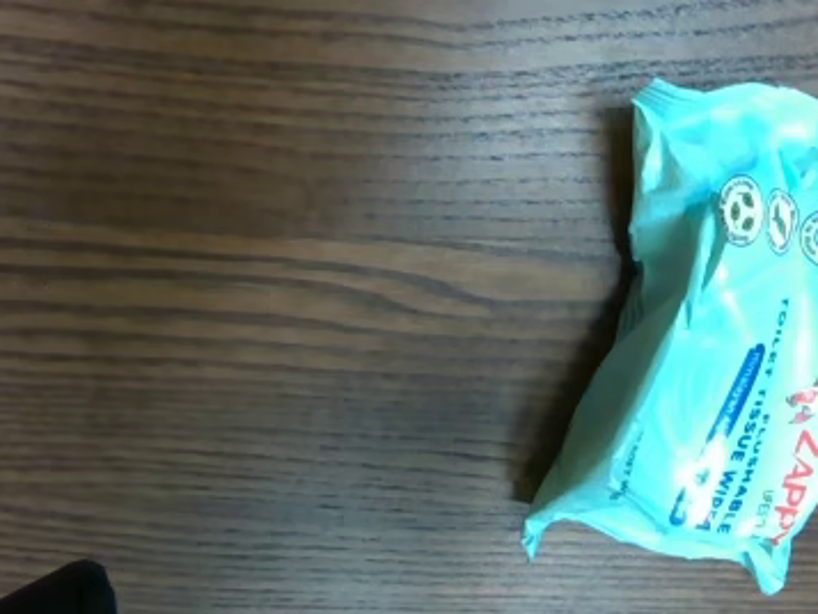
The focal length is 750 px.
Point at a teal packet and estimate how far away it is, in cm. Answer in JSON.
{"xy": [782, 234], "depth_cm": 15.8}
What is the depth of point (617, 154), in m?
0.18
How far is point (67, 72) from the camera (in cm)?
16.7
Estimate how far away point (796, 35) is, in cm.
17.9
